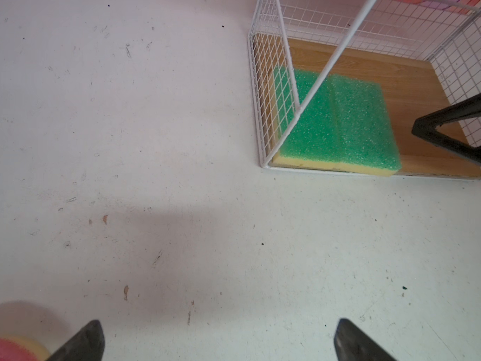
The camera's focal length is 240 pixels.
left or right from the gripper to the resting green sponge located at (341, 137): right
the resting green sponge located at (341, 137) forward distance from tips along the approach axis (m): 0.20
